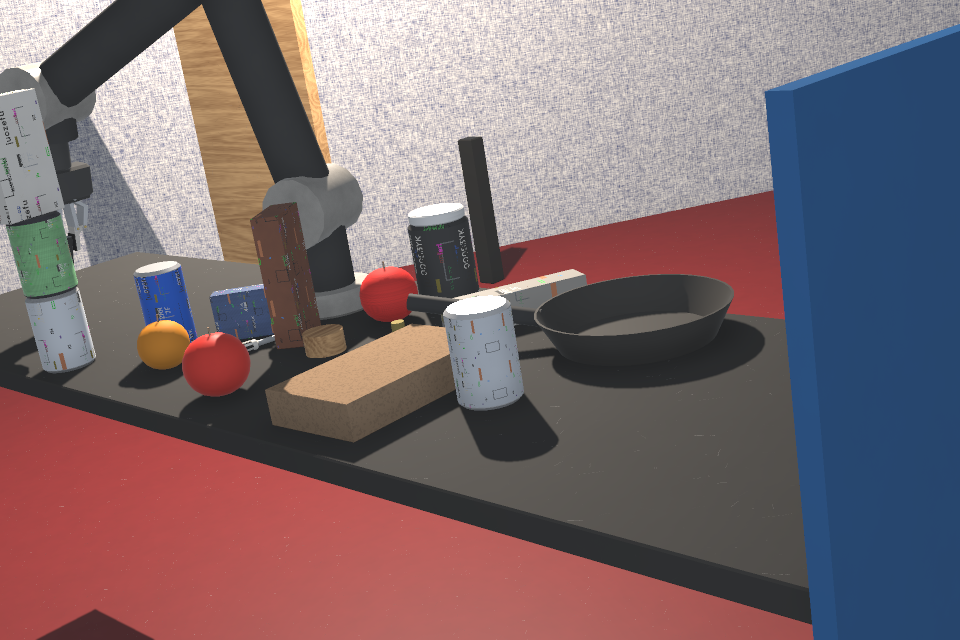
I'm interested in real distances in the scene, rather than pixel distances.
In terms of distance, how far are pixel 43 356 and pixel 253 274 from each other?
487 mm

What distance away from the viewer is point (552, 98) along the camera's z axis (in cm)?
485.6

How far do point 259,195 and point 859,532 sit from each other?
9.263 ft

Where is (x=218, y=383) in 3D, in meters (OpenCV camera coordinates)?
(-0.316, 0.077, 1.507)

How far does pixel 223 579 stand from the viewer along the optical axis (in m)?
2.524

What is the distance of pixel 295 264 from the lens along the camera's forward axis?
1692 millimetres

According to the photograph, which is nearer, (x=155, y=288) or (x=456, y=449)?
(x=456, y=449)

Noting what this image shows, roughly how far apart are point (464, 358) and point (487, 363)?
0.026 m

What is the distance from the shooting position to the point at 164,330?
5.453 ft

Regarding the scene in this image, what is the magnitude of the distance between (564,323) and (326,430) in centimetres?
36.4

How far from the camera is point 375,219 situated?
481.6 centimetres

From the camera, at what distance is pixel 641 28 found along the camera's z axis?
4.868 meters

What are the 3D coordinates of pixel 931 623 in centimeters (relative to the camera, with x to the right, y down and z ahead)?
(35.9, 24.1, 99.1)

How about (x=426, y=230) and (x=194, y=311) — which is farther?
(x=194, y=311)

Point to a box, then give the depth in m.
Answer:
(285, 273), 1.663 m

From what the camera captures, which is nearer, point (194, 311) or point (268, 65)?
point (268, 65)

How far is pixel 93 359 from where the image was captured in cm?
177.9

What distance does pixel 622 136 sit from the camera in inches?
195.21

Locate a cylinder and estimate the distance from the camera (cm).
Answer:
[324, 341], 162.4 cm
